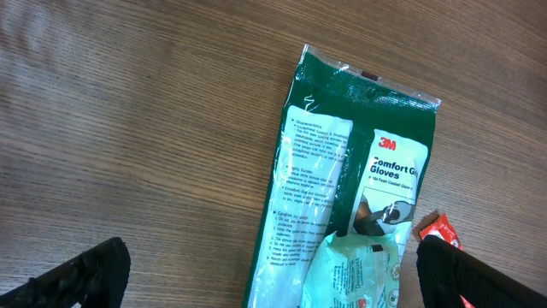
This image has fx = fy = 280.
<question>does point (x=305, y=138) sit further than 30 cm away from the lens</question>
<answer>No</answer>
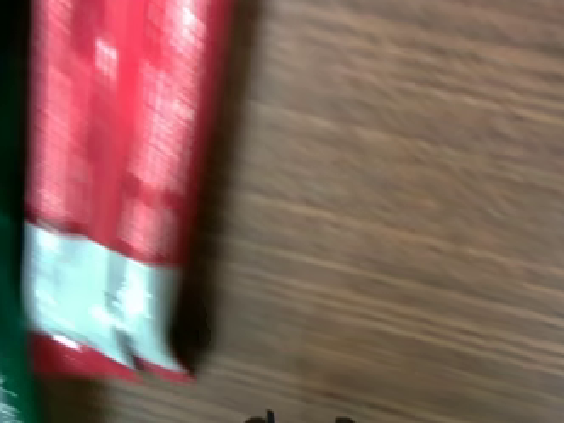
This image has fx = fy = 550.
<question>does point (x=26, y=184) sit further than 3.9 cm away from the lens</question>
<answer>Yes</answer>
